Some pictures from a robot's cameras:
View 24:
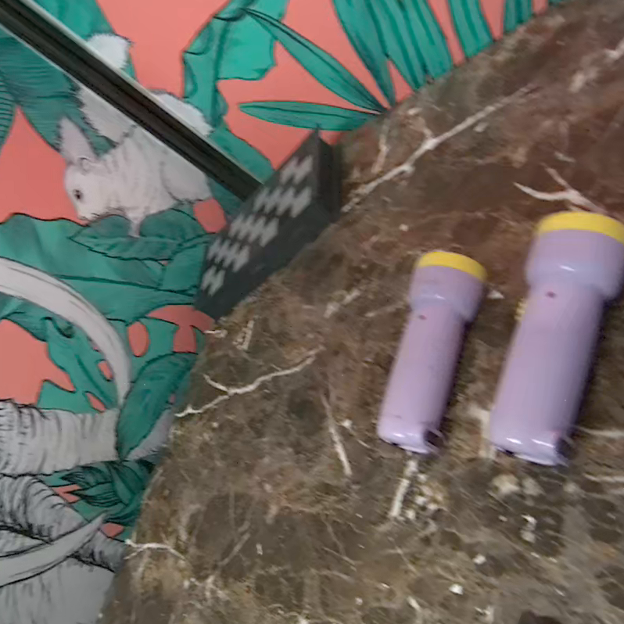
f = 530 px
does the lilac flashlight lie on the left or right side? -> right
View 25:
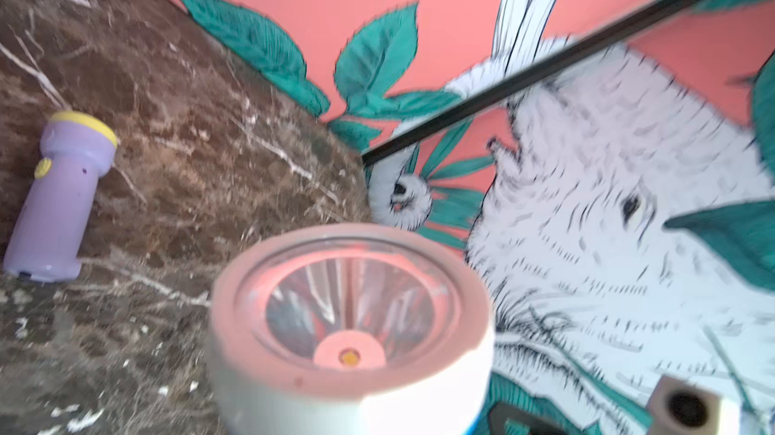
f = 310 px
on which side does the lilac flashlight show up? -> left
